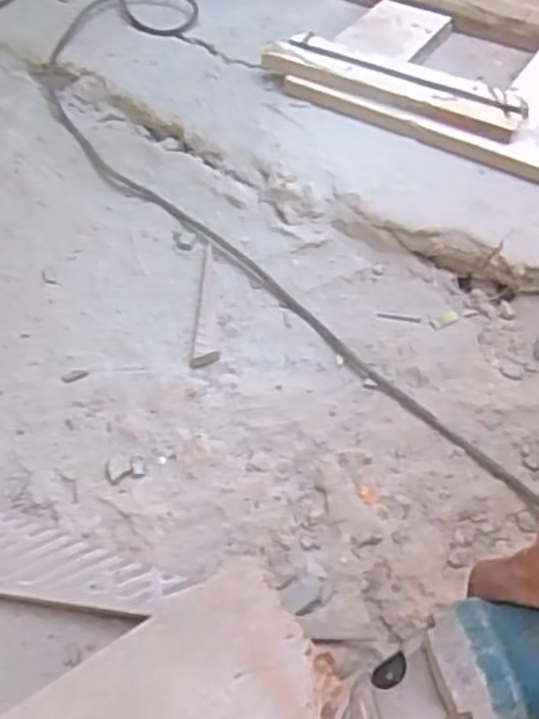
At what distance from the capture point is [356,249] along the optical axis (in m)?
0.76

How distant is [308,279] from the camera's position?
749mm

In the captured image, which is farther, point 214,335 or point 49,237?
point 49,237

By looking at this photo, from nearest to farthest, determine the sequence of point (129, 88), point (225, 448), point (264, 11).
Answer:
point (225, 448), point (129, 88), point (264, 11)

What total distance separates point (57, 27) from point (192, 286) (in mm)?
483

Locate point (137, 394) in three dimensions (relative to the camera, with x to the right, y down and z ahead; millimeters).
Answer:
(-110, 28, 670)

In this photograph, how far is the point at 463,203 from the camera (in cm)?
74.8

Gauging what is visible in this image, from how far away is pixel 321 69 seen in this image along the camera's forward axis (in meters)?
0.84

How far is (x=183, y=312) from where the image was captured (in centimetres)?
72.5

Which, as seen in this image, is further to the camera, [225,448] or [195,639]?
[225,448]

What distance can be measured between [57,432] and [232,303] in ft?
0.62

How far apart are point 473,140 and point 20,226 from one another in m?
0.47

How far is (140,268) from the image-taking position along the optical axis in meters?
0.76

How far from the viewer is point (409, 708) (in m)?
0.38

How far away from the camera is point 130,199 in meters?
0.81

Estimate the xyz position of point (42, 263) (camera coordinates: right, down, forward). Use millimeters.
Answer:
(-217, -94, 761)

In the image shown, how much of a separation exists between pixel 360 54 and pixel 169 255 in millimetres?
332

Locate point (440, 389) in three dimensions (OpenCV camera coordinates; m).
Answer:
(0.148, 0.025, 0.677)

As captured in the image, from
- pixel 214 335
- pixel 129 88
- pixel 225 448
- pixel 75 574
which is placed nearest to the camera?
pixel 75 574

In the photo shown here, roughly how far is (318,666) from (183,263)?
1.363 ft

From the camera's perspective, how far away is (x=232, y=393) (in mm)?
675

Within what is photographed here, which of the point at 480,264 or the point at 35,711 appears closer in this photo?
the point at 35,711

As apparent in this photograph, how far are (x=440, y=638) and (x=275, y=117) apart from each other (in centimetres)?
61.4
